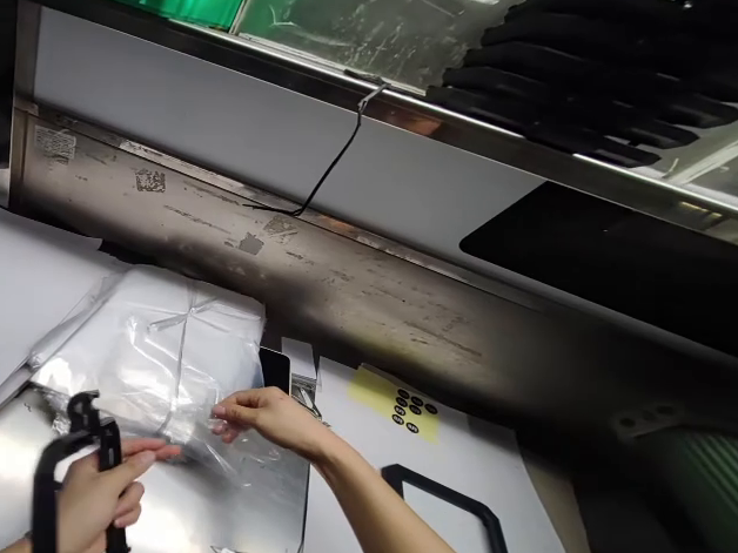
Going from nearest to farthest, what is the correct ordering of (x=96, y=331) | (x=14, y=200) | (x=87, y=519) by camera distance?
(x=87, y=519) < (x=96, y=331) < (x=14, y=200)

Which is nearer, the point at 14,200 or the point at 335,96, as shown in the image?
the point at 335,96

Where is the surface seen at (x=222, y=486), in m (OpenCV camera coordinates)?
(-0.140, 0.312, 0.391)

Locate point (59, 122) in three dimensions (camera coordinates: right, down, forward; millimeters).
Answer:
(-380, -293, 397)

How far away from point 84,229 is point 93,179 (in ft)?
0.407

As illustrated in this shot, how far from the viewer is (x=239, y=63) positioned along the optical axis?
0.861 ft

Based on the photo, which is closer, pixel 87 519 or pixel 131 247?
pixel 87 519

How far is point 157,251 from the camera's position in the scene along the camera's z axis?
54.5 centimetres

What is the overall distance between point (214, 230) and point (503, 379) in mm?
512

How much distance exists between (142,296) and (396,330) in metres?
0.383

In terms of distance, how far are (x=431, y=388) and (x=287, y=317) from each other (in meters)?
0.268

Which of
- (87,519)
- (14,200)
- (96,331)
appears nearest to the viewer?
(87,519)

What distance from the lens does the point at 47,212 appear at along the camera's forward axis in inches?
19.19

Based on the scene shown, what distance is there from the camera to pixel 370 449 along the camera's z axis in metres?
0.542

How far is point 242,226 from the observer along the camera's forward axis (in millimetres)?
520

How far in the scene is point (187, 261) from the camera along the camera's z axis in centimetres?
56.0

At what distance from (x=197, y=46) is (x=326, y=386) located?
0.557 meters

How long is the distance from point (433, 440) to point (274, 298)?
0.338 meters

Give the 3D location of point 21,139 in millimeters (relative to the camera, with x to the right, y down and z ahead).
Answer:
(-465, -284, 402)

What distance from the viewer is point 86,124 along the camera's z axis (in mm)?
402

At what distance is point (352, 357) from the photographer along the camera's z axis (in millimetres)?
680

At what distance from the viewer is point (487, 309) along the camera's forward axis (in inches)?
25.09
